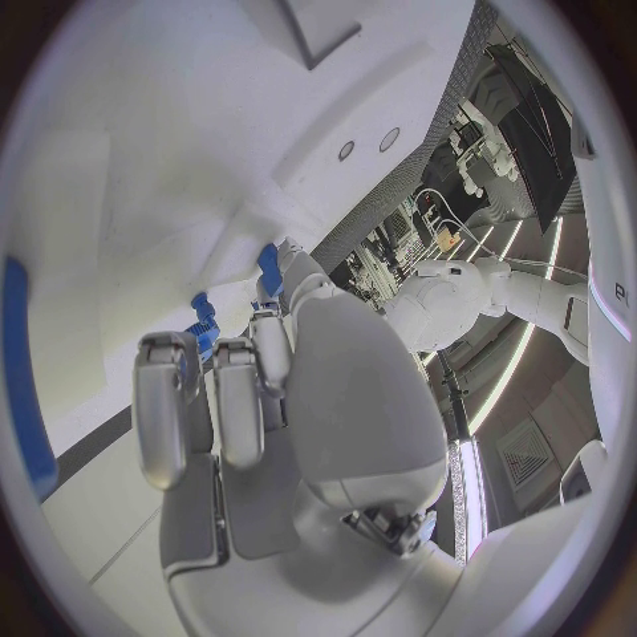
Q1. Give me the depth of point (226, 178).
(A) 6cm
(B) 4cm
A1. (A)

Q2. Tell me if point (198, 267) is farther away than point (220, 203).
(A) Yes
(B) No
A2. (A)

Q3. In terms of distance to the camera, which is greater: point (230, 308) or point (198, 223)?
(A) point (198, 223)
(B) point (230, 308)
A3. (B)

